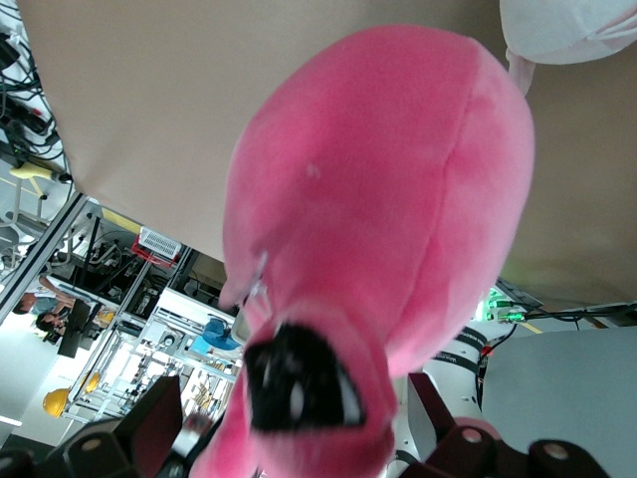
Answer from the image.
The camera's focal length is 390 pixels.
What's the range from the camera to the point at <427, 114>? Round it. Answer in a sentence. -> Seen from the camera, the point at <427, 114> lies at a depth of 19 cm.
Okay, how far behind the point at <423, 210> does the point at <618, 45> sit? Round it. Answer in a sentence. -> The point at <618, 45> is more remote from the camera than the point at <423, 210> by 5 cm.
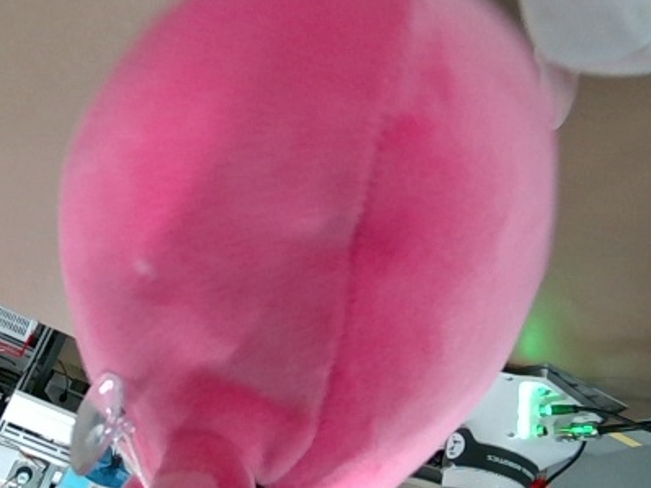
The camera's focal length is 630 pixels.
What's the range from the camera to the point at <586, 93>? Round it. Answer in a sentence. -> Seen from the camera, the point at <586, 93> lies at a depth of 50 cm.
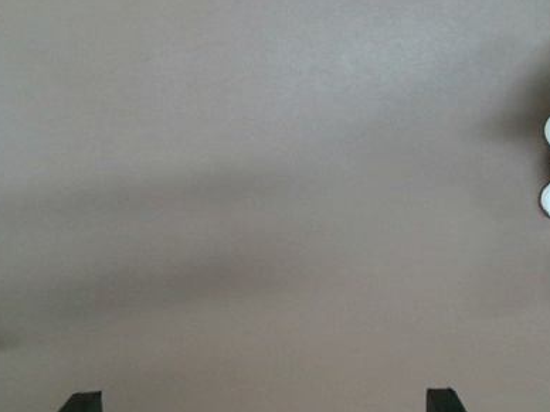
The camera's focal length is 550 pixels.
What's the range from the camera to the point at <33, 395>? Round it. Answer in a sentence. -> Seen from the camera, the point at <33, 395> lies at a depth of 61 cm.
